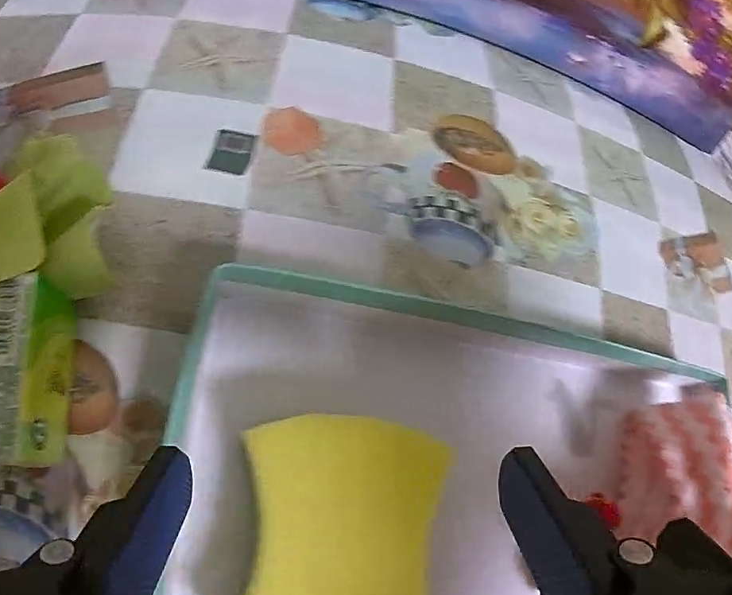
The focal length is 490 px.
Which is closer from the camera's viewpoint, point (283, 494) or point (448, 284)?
point (283, 494)

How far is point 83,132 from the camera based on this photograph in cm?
20.3

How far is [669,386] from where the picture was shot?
25.4 cm

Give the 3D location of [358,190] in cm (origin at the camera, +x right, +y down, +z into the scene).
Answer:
(-0.4, -5.2, 23.4)

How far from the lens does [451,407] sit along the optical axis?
0.208 meters

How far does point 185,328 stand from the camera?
189mm

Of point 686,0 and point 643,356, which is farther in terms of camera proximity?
point 686,0

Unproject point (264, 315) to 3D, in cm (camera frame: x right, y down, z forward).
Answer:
(-4.1, 0.7, 19.6)

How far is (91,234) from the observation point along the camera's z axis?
152mm

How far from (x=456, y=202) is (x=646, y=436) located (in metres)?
0.155

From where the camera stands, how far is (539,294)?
246 millimetres

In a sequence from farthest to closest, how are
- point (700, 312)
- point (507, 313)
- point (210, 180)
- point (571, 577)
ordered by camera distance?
point (700, 312), point (507, 313), point (210, 180), point (571, 577)

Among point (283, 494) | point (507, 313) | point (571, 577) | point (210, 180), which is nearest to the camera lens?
point (571, 577)

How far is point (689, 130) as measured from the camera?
0.347 metres

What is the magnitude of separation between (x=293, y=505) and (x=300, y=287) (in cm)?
8.0

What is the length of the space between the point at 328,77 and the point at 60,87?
14.9 cm

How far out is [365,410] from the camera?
197mm

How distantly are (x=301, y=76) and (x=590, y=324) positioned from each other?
0.209m

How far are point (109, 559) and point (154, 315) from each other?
13.6cm

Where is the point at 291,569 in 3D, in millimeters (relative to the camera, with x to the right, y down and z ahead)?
(-24, 89, 141)

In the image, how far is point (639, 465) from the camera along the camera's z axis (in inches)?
8.15

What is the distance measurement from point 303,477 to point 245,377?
0.171 ft

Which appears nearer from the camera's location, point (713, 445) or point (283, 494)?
point (283, 494)
